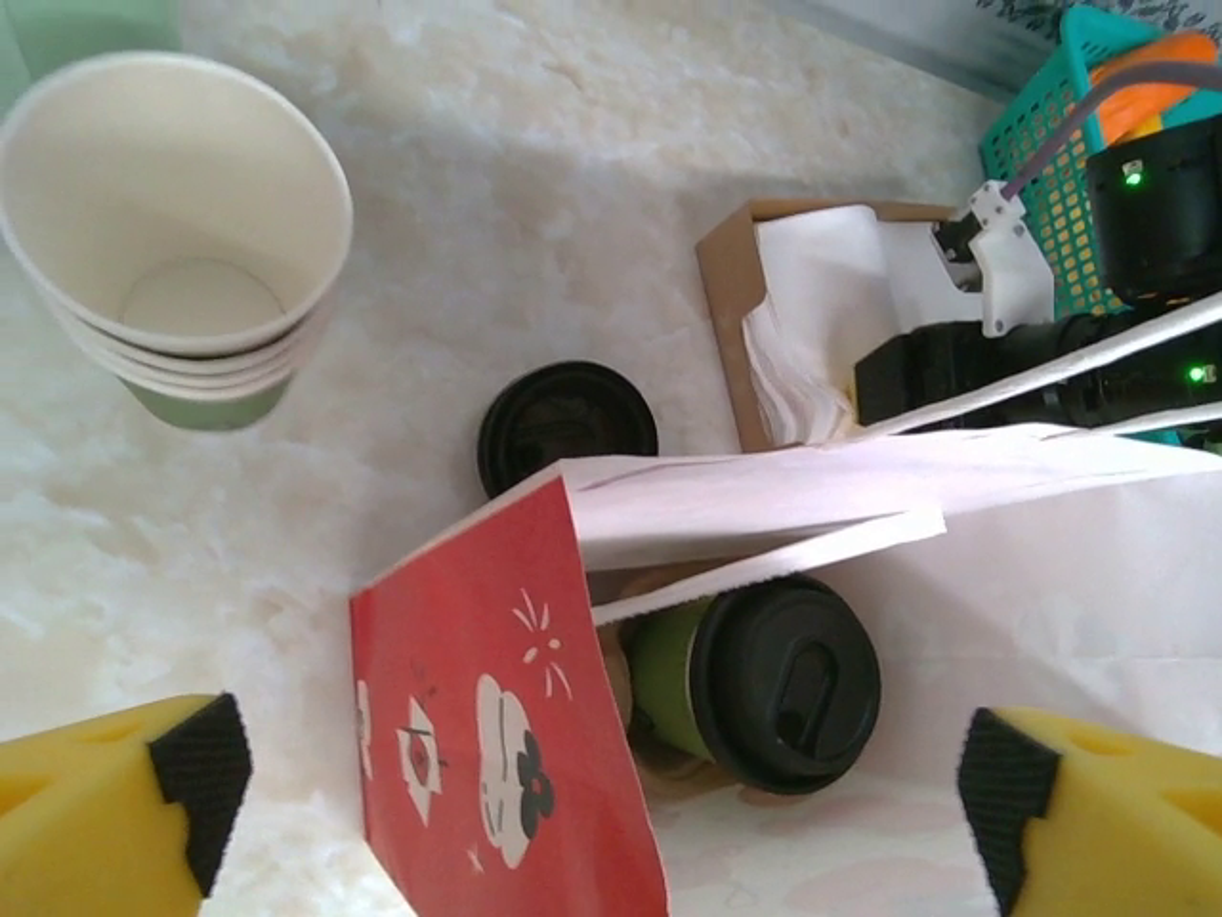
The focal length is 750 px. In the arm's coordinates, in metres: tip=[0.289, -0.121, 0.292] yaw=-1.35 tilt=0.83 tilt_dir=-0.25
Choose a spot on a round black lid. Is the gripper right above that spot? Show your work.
Round black lid: pixel (575, 409)
Spot straight below the gripper: (326, 683)
Gap right in the picture ≈ 0.105 m
Gap up in the picture ≈ 0.136 m
Picture right, in the arm's axes = (cos(yaw), sin(yaw)) = (cos(-1.35), sin(-1.35)) = (0.219, -0.976)
Picture up, in the arm's axes = (-sin(yaw), cos(yaw)) = (0.976, 0.219)
Move = gap right × picture right + gap up × picture up = 0.105 × (0.219, -0.976) + 0.136 × (0.976, 0.219) = (0.156, -0.073) m
Goal = tip + move = (0.289, -0.121) + (0.156, -0.073) = (0.445, -0.194) m
Length of the move = √(0.156² + (-0.073)²) = 0.172 m
Lined up (within 0.02 m)? 0.172 ≥ 0.02, so no
